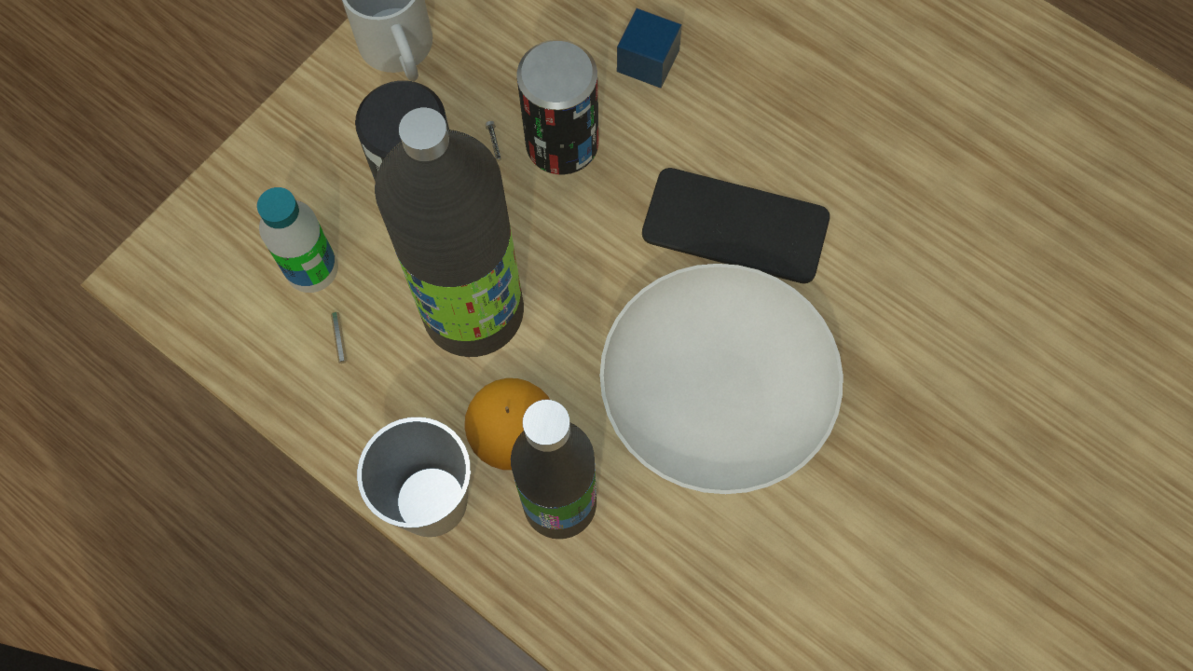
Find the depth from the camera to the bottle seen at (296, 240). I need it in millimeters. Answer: 1015 mm
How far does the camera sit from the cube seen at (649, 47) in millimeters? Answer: 1132 mm
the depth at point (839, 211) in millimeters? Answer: 1124 mm
